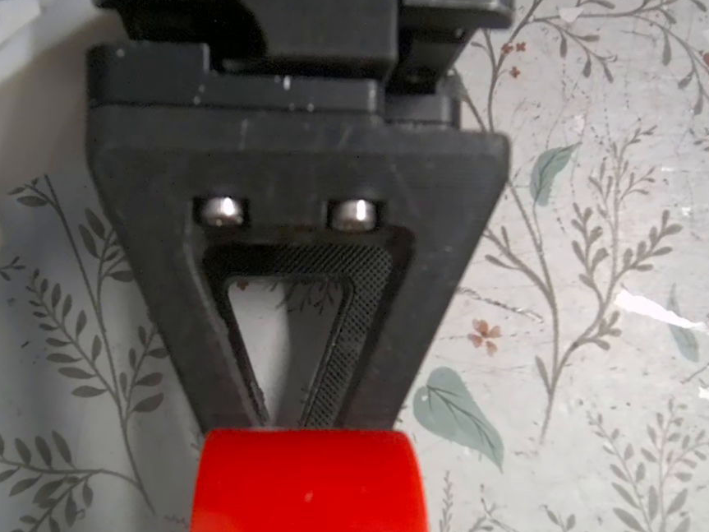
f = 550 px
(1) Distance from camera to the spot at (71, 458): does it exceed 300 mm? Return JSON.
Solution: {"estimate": false}
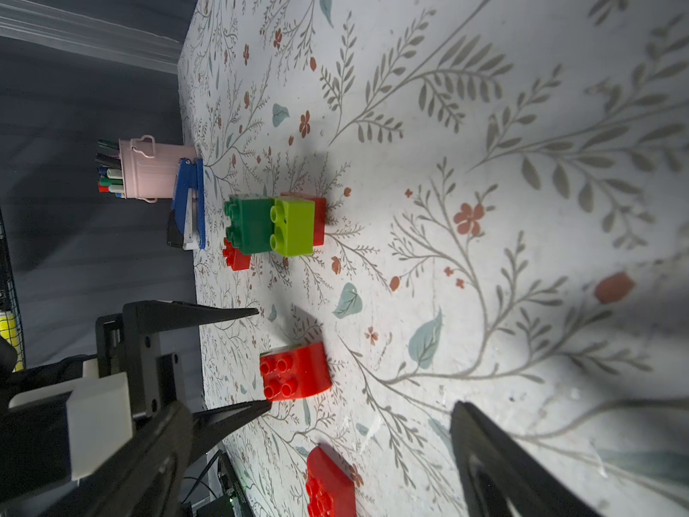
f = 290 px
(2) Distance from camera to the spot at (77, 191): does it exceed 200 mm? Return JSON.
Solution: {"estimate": true}
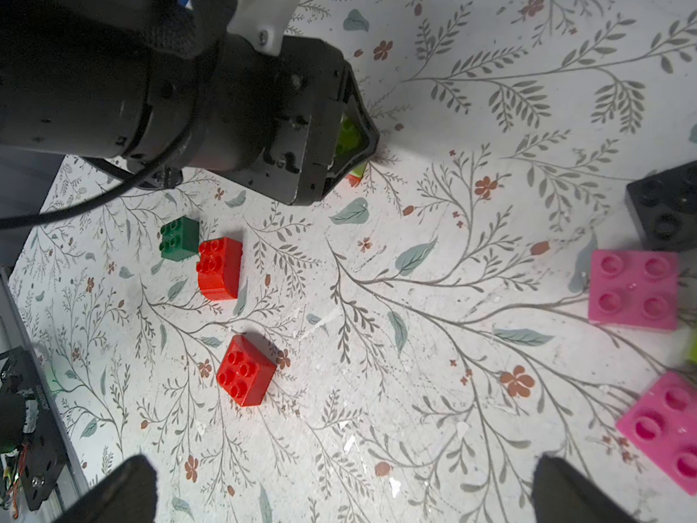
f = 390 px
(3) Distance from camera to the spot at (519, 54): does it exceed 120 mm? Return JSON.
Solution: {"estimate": true}
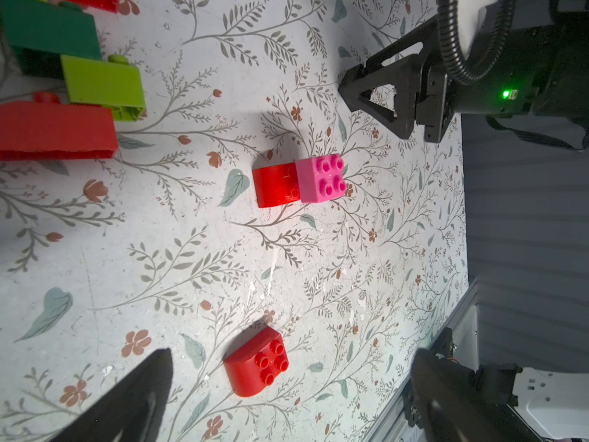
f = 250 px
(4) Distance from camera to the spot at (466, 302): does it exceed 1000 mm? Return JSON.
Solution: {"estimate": false}
